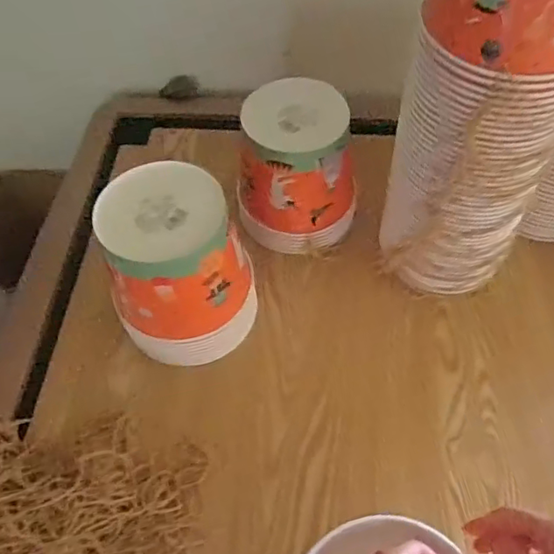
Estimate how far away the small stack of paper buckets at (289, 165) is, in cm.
71.4
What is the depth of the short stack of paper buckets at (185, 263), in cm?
62.2
